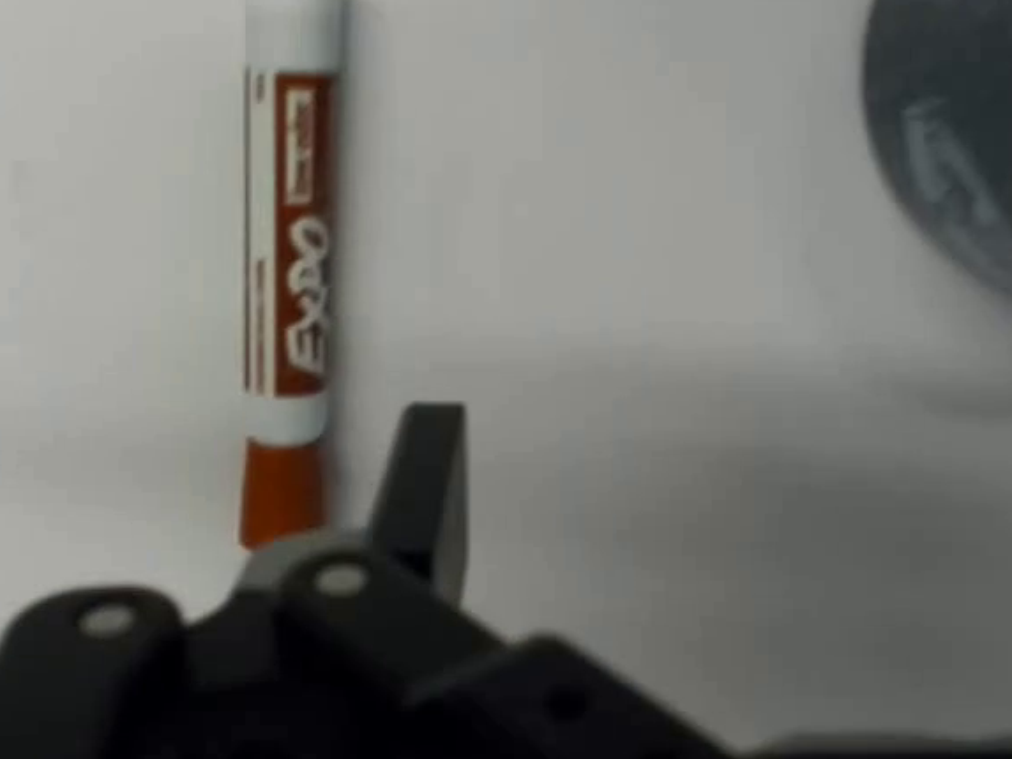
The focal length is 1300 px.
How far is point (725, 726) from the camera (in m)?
0.303
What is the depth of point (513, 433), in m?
0.282
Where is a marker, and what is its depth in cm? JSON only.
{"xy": [294, 7], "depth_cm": 25.0}
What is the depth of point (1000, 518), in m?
0.299
